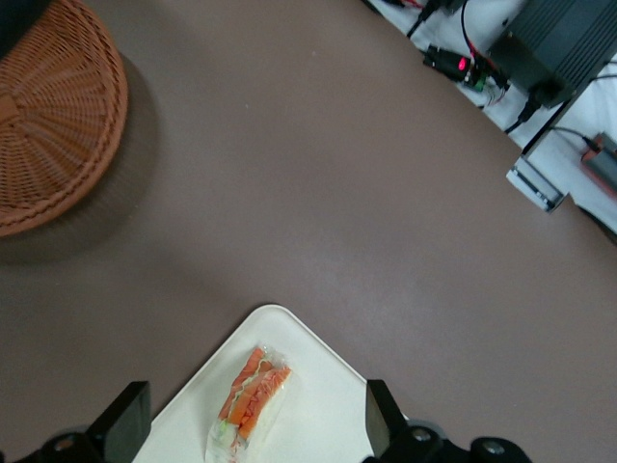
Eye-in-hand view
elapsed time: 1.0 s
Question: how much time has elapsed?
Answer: 1.0 s has elapsed.

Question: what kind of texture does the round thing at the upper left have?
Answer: it has a woven, wicker-like texture.

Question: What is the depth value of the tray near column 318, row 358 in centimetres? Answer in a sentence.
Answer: The tray near column 318, row 358 is at a depth of 44.9 cm.

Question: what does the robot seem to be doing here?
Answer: handling a wrapped food item

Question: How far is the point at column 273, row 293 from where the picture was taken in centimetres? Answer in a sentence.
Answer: From where the picture was taken, the point at column 273, row 293 is about 45.3 cm away.

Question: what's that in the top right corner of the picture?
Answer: it's some dark electronic gear with cables, sitting on a white surface.

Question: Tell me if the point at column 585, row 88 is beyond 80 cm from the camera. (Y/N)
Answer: N

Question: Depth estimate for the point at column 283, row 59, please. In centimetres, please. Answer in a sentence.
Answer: The camera is separated from the point at column 283, row 59 by 47.3 cm.

